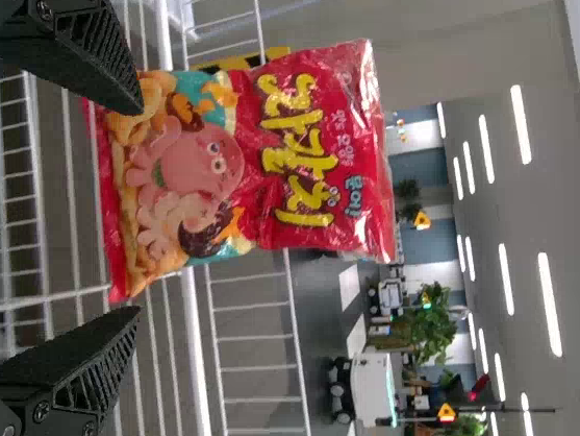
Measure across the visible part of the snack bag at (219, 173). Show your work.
Real span ≈ 20.7 cm
Endpoints: (101, 191), (383, 149)
Span in the image = sqrt((383 - 101)^2 + (191 - 149)^2) = 285 px
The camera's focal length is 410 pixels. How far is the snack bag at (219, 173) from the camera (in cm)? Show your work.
Distance = focal length * real span / span in the image = 410 * 20.7 / 285 = 29.8 cm
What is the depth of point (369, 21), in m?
1.374
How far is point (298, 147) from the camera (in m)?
0.284
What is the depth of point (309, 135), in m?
0.287
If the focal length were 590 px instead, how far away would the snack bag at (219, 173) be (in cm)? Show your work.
Distance = focal length * real span / span in the image = 590 * 20.7 / 285 = 42.9 cm
